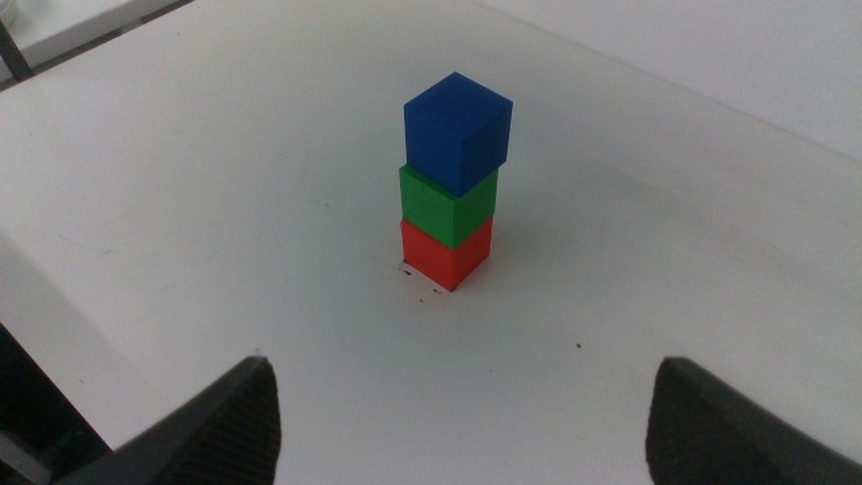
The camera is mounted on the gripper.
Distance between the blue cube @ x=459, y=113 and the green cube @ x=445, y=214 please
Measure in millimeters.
My estimate is 71 millimeters.

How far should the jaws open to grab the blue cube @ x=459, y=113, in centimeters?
The blue cube @ x=459, y=113: about 7.4 centimeters.

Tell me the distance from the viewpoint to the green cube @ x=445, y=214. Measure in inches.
16.1 inches.

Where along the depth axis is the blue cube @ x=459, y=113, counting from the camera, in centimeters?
Depth: 37.2 centimeters.

